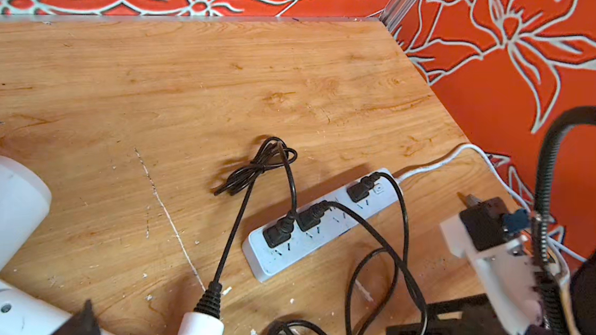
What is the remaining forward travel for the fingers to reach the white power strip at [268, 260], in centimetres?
19.7 centimetres from the fingertips.

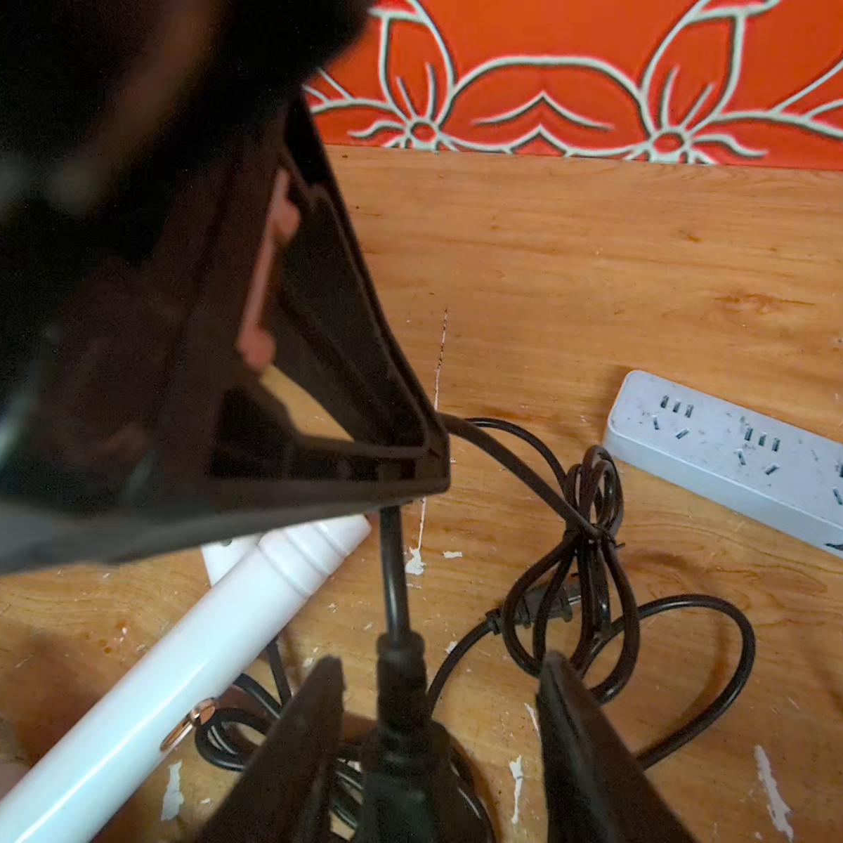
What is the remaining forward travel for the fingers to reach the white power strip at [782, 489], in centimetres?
12.9 centimetres from the fingertips.

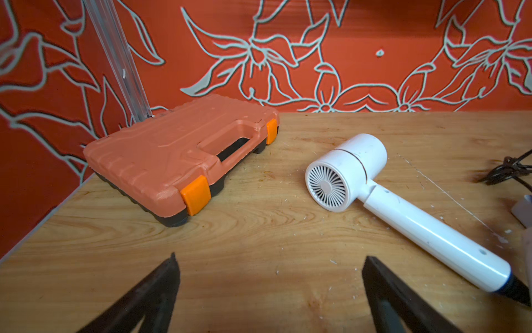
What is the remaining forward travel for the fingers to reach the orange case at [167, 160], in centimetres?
14.1 centimetres from the fingertips.

